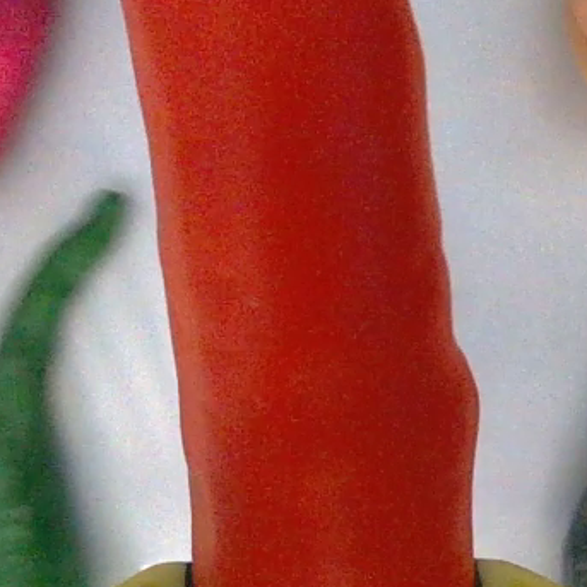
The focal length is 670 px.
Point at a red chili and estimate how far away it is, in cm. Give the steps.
Location: (331, 394)
Edge pixels: (177, 365), (450, 333)
Apparent span = √((450 − 177)² + (365 − 333)²) = 275 px
Real span ≈ 2.9 cm
Depth = focal length × real span / apparent span = 670 × 2.9 / 275 = 7.1 cm
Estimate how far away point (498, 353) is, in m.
0.194
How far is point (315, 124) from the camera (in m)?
0.063
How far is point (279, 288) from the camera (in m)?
0.064
